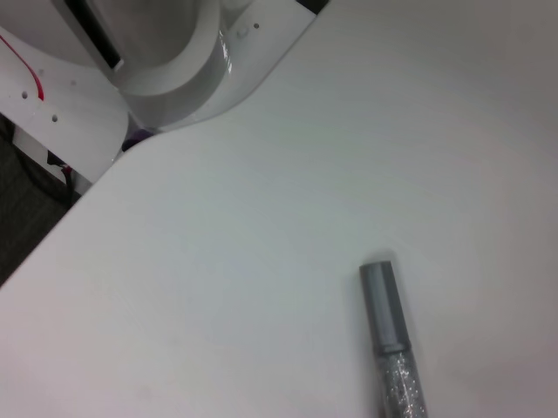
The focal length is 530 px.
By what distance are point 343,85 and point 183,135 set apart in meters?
0.070

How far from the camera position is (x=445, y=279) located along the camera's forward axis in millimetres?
207

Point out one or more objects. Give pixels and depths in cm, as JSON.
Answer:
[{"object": "grey cap", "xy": [388, 326], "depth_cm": 19.5}]

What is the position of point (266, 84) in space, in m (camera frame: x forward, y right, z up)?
(0.222, -0.008, 0.053)

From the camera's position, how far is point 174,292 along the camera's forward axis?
20.6 cm

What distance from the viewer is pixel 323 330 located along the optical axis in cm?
20.3

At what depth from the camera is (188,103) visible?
675 mm

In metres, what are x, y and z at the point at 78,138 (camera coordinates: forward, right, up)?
(0.719, -0.278, 0.097)

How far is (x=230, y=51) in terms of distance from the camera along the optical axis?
727 mm

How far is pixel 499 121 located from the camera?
0.722 feet

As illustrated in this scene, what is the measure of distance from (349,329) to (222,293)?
0.051m

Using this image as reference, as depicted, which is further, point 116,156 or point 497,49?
point 116,156

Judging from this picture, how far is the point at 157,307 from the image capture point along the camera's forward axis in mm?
204

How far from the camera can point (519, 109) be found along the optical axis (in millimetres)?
221

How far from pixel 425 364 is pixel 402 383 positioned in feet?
0.049

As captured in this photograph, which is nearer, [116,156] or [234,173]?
[234,173]

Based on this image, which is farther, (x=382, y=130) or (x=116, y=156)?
(x=116, y=156)

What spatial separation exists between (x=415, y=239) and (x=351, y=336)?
0.150 feet
